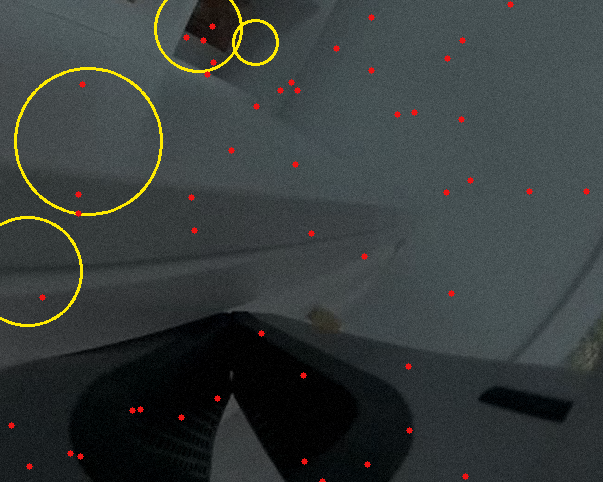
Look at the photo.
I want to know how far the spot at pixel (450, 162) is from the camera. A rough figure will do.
69 cm
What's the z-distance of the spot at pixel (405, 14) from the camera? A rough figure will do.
67 cm
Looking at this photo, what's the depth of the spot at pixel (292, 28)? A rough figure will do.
49 cm
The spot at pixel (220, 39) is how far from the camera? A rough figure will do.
61 cm
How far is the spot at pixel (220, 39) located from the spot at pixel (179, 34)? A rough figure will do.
42 cm
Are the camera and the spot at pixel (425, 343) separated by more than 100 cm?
No
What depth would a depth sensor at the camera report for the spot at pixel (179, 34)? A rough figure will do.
29 cm
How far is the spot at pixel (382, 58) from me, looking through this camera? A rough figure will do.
72 cm
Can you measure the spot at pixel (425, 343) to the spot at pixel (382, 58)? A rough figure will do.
80 cm
